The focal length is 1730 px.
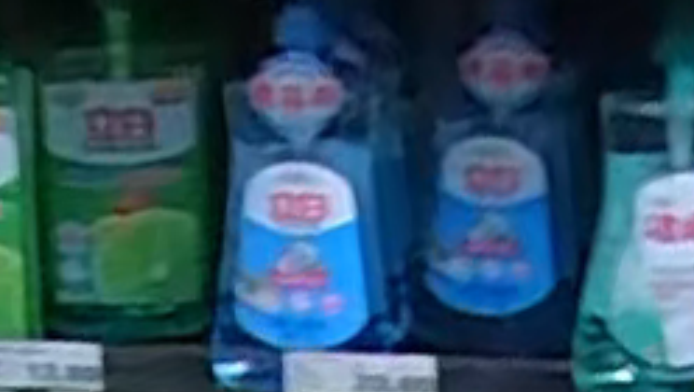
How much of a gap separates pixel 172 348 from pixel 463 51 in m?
0.263

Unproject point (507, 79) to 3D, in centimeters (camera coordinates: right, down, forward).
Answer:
(10.1, -7.3, 110.9)

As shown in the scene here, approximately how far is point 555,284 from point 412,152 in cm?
13.3

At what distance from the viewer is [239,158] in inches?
42.31

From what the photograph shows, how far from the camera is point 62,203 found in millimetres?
1117

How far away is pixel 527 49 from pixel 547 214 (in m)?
0.118

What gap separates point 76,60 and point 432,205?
0.815 feet

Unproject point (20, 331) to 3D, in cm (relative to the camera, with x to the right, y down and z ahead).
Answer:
(-21.4, 8.9, 112.4)

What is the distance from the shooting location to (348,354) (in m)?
1.074

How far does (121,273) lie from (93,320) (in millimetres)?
37

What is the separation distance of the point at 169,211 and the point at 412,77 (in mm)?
203

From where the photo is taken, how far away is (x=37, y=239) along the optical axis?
1.113 m

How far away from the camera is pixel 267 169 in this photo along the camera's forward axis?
1.055 meters

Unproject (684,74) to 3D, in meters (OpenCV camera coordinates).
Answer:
(0.196, -0.071, 1.033)

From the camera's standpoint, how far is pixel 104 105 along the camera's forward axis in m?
1.111

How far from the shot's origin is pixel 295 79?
102.0cm

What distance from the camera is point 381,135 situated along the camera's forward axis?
1074 millimetres

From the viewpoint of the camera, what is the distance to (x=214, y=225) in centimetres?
117.1
